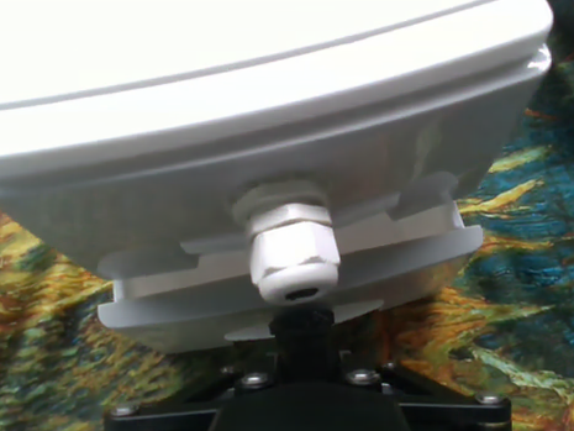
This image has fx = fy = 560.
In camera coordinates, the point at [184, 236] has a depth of 20.0 centimeters.
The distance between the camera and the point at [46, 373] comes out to 31.9 centimeters.
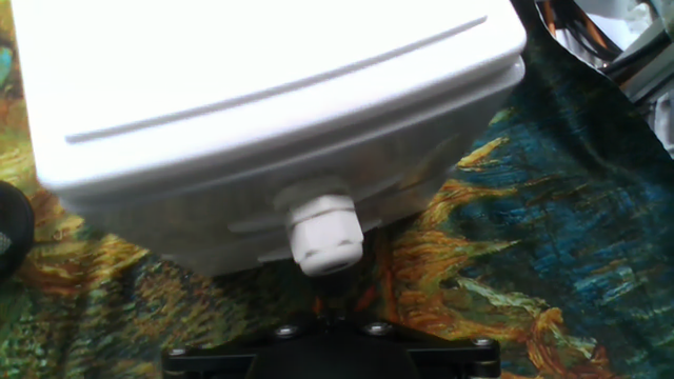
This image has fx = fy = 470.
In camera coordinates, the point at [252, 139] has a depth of 15.3 centimeters.
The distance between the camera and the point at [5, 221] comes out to 33.0 centimeters.
